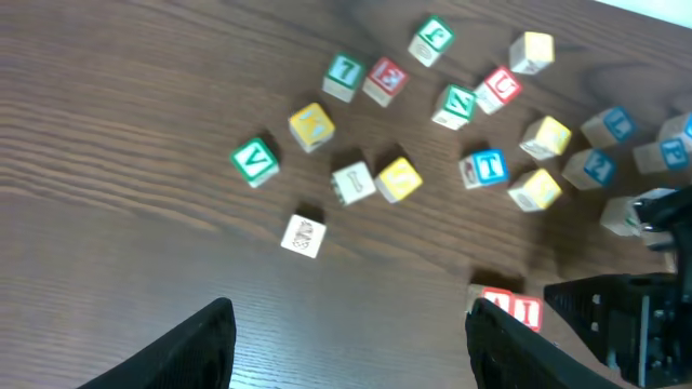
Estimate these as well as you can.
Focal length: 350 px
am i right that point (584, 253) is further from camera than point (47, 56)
yes

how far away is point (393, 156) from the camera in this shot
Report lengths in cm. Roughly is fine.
35

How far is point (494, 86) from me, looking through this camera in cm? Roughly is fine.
35

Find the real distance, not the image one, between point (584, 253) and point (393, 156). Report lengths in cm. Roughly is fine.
23

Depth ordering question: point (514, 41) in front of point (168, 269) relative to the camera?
no

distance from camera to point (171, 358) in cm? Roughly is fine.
6

